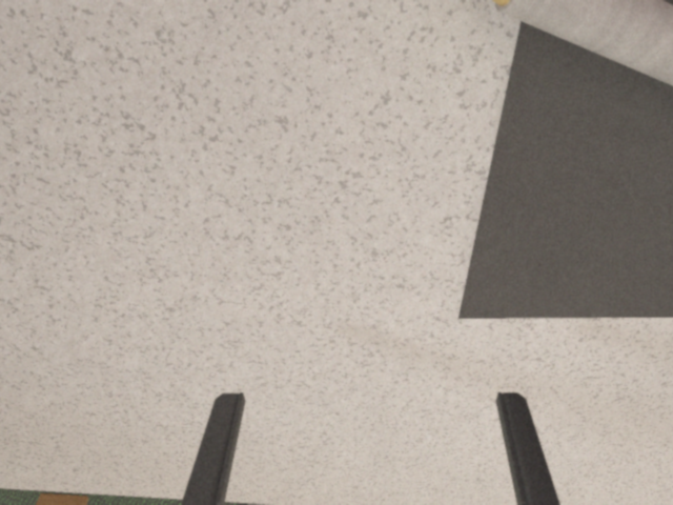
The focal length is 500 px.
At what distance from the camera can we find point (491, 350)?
17.0 centimetres

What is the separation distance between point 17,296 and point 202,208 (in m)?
0.069

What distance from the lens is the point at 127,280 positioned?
150 millimetres

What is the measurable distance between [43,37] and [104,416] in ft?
0.490

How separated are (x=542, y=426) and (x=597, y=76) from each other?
0.153 metres

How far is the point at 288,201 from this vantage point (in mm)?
129

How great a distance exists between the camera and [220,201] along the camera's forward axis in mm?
130

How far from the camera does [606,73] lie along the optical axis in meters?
0.102

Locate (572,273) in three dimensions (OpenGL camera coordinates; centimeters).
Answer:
(6.9, -0.6, -14.2)

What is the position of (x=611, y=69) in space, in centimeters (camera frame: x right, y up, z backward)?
(5.7, 3.8, -10.2)

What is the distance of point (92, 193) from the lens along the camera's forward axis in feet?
0.424

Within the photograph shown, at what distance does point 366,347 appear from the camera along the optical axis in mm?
170

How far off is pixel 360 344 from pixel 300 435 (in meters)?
0.067

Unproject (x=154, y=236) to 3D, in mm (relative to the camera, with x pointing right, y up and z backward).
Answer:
(-48, 4, -138)

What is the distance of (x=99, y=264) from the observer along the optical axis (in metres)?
0.146

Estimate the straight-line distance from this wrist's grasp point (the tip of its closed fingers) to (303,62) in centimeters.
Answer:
8.0

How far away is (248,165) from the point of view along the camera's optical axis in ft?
0.400

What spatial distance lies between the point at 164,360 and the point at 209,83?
0.344 ft

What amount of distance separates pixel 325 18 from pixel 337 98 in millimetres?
17
